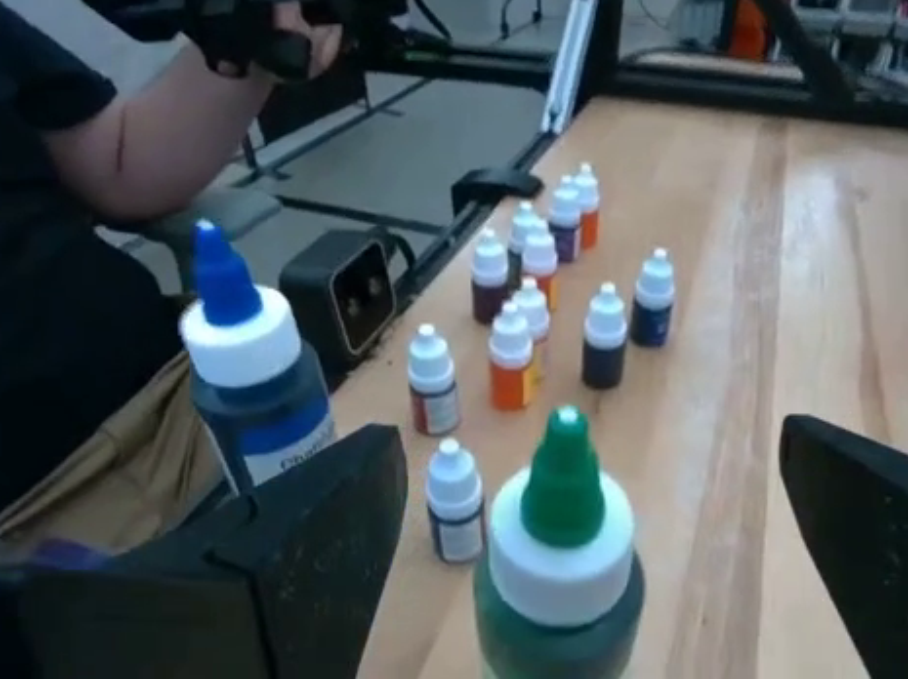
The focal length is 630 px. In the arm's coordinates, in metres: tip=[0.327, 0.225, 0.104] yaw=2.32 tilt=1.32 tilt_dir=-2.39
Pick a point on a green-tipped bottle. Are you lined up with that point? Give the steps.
Green-tipped bottle: pixel (557, 578)
Spot straight below the gripper: (597, 443)
Error right in the picture ≈ -0.007 m
Error up in the picture ≈ -0.014 m
Picture right, in the arm's axes = (cos(yaw), sin(yaw)) = (cos(2.32), sin(2.32)) = (-0.681, 0.732)
Picture up, in the arm's axes = (-sin(yaw), cos(yaw)) = (-0.732, -0.681)
Move = error right · picture right + error up · picture up = -0.007 · (-0.681, 0.732) + (-0.014) · (-0.732, -0.681) = (0.015, 0.004) m
New position = tip + move = (0.327, 0.225) + (0.015, 0.004) = (0.342, 0.229) m
Distance to move = √(0.015² + 0.004²) = 0.016 m
Lined up (within 0.02 m)? 0.016 < 0.02, so yes
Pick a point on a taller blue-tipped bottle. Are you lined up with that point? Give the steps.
Taller blue-tipped bottle: pixel (256, 383)
Spot straight below the gripper: (597, 443)
Error right in the picture ≈ -0.084 m
Error up in the picture ≈ 0.048 m
Picture right, in the arm's axes = (cos(yaw), sin(yaw)) = (cos(2.32), sin(2.32)) = (-0.681, 0.732)
Picture up, in the arm's axes = (-sin(yaw), cos(yaw)) = (-0.732, -0.681)
Move = error right · picture right + error up · picture up = -0.084 · (-0.681, 0.732) + 0.048 · (-0.732, -0.681) = (0.022, -0.094) m
New position = tip + move = (0.327, 0.225) + (0.022, -0.094) = (0.349, 0.131) m
Distance to move = √(0.022² + (-0.094)²) = 0.097 m
Lined up (within 0.02 m)? 0.097 ≥ 0.02, so no
